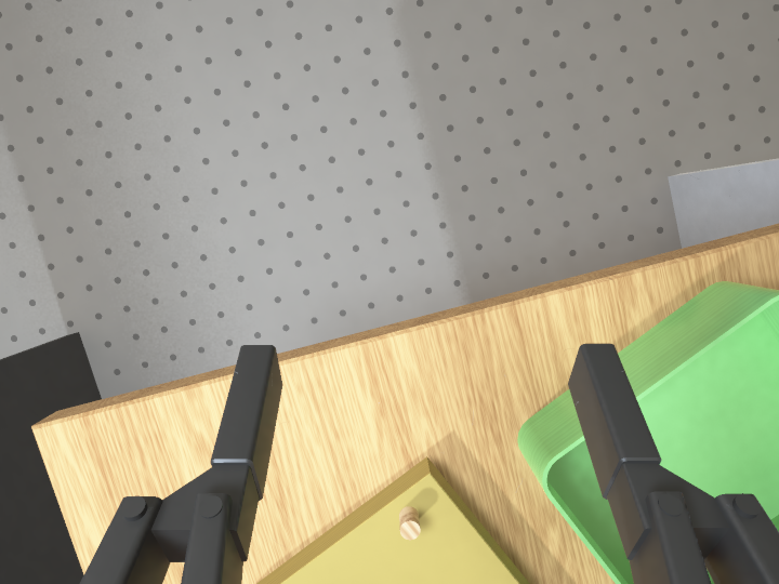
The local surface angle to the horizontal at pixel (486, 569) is 0 deg.
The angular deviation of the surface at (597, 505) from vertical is 90 deg.
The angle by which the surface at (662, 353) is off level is 90 deg.
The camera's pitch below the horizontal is 83 deg.
